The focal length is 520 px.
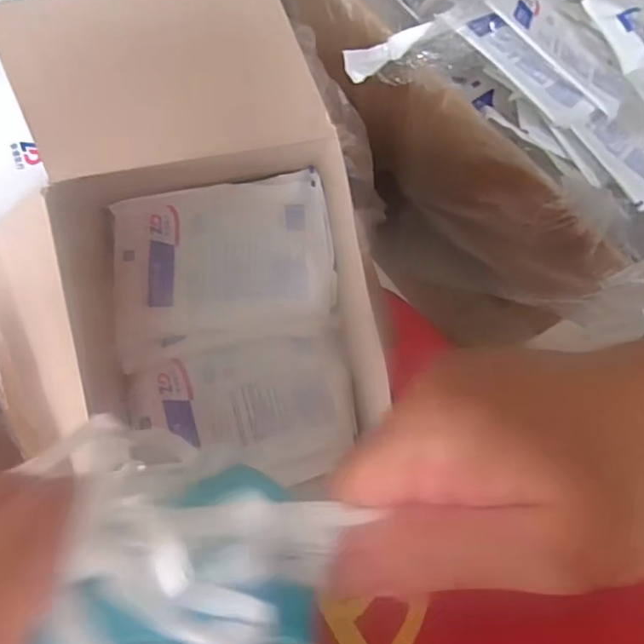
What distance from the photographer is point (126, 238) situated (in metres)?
0.46

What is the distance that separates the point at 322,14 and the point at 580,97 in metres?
0.33

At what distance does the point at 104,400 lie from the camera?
43.6 centimetres

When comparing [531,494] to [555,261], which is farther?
[555,261]

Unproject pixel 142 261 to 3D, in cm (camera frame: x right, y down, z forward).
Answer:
(-16.2, -5.5, 46.4)

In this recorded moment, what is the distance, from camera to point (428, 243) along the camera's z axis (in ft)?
2.38

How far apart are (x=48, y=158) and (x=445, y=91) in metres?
0.42

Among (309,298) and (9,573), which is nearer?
(9,573)

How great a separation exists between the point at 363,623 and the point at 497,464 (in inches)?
4.66

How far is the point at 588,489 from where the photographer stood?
0.13 meters

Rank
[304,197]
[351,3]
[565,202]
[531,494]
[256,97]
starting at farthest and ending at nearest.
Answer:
1. [351,3]
2. [565,202]
3. [304,197]
4. [256,97]
5. [531,494]

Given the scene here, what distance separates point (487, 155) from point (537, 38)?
5.45 inches

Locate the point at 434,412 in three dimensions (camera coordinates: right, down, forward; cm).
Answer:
(3.0, 2.4, 14.5)

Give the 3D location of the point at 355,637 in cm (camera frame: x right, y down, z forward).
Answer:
(1.3, 12.3, 21.1)

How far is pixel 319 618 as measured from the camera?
22.2 cm

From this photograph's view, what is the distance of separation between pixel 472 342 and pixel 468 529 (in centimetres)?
76.1

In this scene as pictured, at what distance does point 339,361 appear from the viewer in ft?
1.56

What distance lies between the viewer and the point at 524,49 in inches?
22.40

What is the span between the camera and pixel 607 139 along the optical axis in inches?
23.52

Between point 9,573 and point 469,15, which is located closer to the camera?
point 9,573

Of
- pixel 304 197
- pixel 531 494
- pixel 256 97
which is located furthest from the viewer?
pixel 304 197

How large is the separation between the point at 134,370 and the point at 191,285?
0.09m

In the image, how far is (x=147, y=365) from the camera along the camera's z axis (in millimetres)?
450
